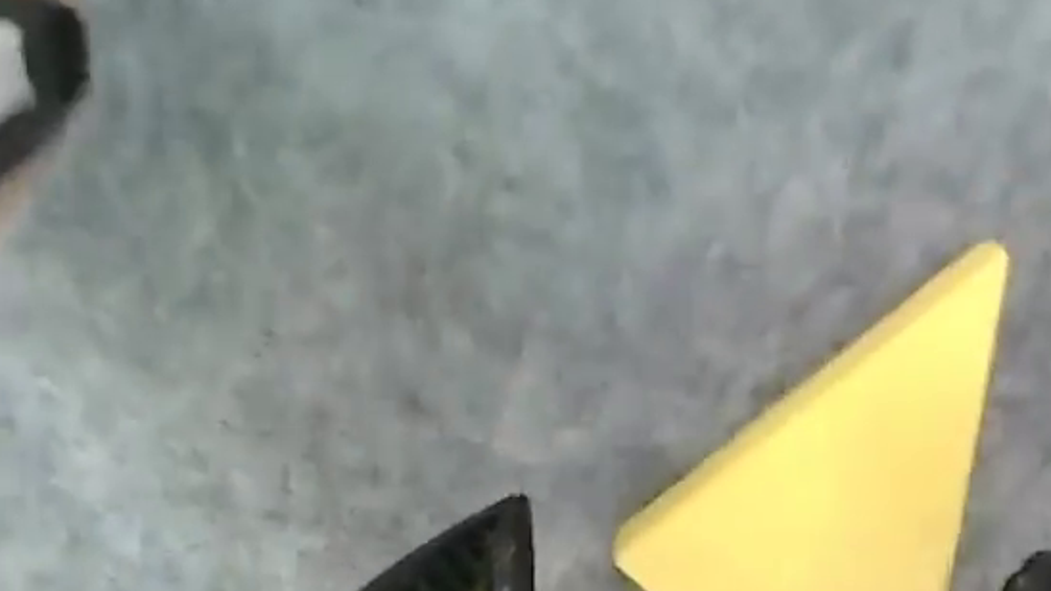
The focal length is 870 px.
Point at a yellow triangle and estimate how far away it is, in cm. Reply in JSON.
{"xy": [804, 551], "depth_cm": 13.3}
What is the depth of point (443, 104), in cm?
11.4
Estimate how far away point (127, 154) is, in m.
0.119
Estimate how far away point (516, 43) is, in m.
0.110
